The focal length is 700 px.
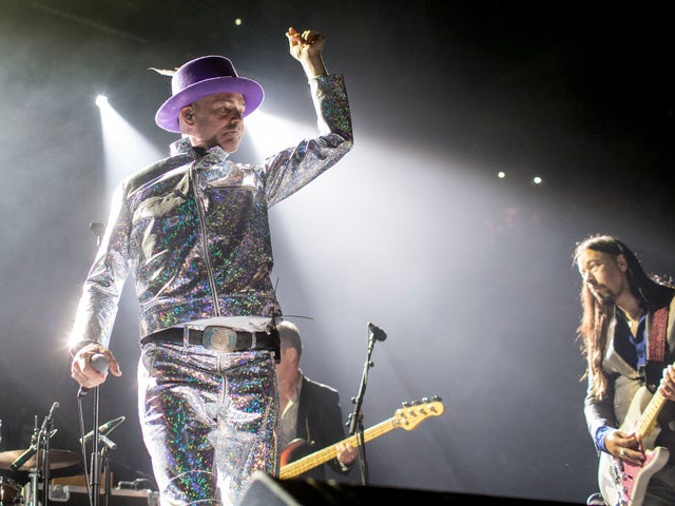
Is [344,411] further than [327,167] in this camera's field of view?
Yes

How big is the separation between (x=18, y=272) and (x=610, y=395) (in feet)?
19.7

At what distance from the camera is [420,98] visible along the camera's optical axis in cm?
746

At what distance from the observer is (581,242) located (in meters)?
6.10

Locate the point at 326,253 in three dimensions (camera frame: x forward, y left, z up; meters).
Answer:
(7.67, 0.12, -0.01)

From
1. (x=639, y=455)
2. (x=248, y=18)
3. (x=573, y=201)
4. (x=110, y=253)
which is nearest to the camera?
(x=110, y=253)

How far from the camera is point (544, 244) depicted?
6.41 metres

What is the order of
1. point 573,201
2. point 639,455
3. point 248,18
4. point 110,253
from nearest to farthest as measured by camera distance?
1. point 110,253
2. point 639,455
3. point 573,201
4. point 248,18

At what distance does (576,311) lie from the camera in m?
5.98

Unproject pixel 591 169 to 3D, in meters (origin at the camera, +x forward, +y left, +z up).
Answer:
(6.21, -2.24, 0.74)

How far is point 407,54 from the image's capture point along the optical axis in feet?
24.2

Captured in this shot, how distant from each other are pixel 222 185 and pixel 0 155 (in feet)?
19.9

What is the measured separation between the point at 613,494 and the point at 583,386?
101 centimetres

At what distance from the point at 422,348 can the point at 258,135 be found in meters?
3.09

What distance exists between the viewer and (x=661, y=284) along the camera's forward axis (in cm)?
537

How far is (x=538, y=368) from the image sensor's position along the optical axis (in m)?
6.29

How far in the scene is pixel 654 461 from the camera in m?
4.72

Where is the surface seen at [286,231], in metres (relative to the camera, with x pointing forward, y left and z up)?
(7.88, 0.58, 0.24)

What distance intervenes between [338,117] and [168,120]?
66 cm

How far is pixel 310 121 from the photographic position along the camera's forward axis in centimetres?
793

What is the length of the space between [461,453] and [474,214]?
232 centimetres

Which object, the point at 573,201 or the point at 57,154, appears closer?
the point at 573,201
